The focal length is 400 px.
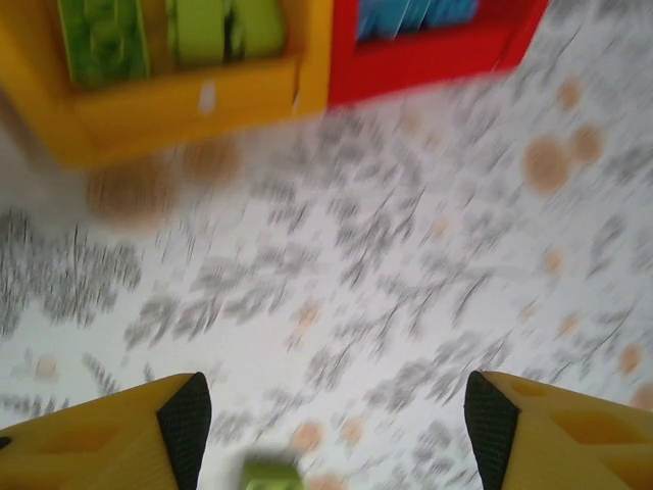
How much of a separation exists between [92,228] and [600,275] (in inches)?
13.00

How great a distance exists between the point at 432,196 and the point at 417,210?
0.53 inches

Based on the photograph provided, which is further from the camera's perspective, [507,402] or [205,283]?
[205,283]

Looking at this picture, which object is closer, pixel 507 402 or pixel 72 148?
pixel 507 402

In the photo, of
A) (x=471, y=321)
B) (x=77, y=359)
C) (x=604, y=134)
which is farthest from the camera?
(x=604, y=134)

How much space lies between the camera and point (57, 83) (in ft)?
0.489

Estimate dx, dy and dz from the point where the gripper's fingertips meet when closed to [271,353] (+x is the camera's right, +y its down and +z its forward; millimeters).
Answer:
(-34, 25, 124)

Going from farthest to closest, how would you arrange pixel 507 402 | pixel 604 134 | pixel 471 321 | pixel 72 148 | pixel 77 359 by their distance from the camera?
pixel 604 134, pixel 471 321, pixel 77 359, pixel 72 148, pixel 507 402

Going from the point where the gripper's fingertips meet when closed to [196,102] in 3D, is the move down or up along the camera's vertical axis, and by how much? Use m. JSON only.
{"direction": "up", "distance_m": 0.095}

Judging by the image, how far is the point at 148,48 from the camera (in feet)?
0.577

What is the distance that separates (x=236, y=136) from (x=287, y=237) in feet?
0.198

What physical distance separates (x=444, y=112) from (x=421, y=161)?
0.036m

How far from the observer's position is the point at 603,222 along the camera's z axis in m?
0.290

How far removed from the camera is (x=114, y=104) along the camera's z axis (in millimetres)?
154

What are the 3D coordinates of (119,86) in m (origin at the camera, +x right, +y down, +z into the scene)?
(-0.093, -0.070, 0.174)

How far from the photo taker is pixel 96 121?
0.155 metres

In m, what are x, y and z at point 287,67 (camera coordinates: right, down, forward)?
(-0.019, -0.077, 0.172)

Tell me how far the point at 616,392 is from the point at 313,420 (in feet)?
0.771

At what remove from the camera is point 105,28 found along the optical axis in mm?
171

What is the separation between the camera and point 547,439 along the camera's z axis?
0.199 feet

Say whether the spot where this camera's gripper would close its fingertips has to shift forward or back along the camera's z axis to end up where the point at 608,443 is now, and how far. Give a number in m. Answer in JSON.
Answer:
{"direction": "back", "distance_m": 0.027}

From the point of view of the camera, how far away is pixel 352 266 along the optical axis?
0.231m

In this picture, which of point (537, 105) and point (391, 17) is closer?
point (391, 17)

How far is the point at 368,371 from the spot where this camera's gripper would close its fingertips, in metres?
0.148

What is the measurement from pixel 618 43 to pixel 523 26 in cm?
14.6

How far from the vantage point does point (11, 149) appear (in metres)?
0.181

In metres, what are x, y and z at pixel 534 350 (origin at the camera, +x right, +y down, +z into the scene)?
(0.140, 0.072, 0.271)
